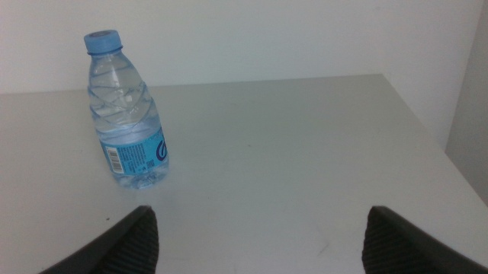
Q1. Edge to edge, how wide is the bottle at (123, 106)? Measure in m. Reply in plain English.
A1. The bottle at (123, 106): about 0.062 metres.

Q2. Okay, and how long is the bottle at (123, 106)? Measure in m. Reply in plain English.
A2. I make the bottle at (123, 106) about 0.168 metres.

